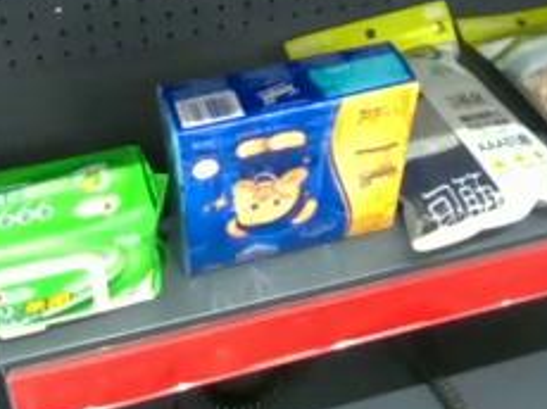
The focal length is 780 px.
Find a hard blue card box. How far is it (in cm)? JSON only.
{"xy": [286, 155], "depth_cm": 49.2}
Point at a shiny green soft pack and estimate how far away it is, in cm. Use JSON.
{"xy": [39, 250], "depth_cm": 45.9}
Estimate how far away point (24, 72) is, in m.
0.684
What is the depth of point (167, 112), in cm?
47.2
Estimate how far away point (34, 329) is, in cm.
50.9
